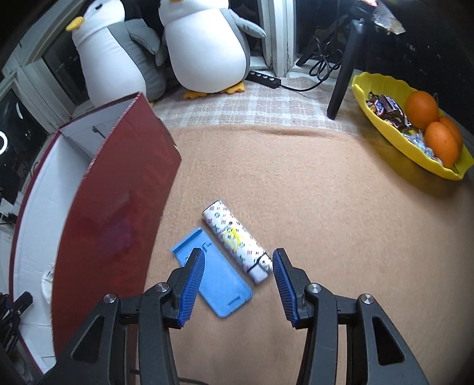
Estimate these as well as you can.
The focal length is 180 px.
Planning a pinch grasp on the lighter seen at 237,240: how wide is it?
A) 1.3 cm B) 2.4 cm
B)
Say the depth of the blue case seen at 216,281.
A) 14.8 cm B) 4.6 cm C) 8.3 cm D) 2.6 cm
A)
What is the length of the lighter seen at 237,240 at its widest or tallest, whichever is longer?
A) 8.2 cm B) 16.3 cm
A)
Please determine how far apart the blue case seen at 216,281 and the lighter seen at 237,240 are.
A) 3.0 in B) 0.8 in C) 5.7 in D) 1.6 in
D)
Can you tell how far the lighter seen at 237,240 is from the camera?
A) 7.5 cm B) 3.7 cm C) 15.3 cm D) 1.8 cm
C)
